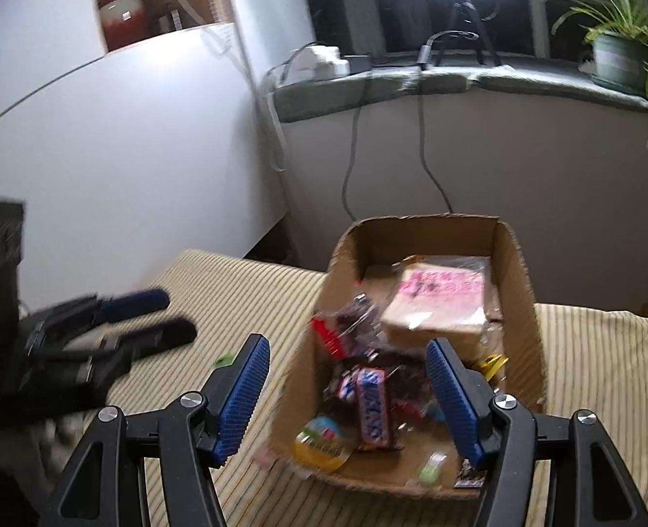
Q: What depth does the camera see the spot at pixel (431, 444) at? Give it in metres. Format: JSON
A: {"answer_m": 0.184}
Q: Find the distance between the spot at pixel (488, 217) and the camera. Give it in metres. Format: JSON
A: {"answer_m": 0.276}
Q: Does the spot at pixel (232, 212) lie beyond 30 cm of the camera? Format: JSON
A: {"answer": true}
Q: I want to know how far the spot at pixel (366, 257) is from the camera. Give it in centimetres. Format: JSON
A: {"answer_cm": 35.2}
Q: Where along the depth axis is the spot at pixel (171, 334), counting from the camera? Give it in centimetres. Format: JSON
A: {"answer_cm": 14.2}
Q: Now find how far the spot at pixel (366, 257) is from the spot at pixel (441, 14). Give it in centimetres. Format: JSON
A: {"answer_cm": 116.0}
